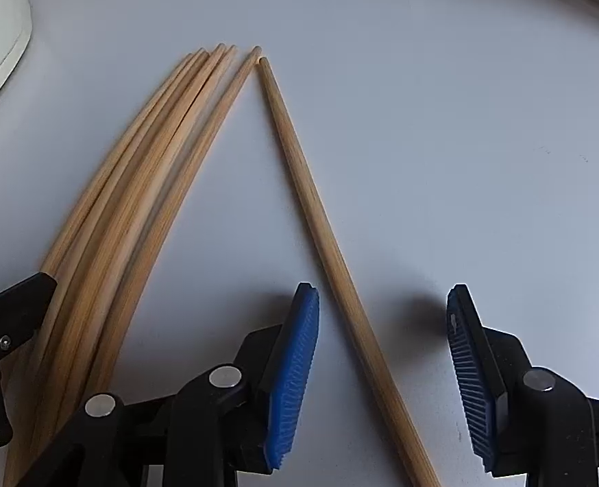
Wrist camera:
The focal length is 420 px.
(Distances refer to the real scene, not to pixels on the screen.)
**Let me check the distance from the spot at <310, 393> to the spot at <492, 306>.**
It's about 6.2 centimetres.

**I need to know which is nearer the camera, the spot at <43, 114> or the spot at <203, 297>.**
Pretty sure it's the spot at <203, 297>.

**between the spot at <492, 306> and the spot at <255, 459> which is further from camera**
The spot at <492, 306> is further away.

